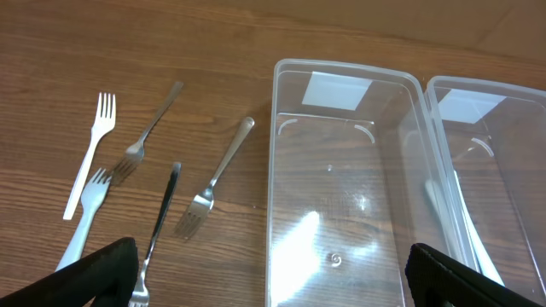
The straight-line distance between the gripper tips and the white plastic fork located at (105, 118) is 375 millimetres.
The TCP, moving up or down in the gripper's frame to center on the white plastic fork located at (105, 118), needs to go 51 millimetres down.
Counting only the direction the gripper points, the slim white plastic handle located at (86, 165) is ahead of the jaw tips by 233 millimetres.
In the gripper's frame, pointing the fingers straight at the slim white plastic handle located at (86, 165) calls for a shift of 236 millimetres to the left and 93 millimetres down.
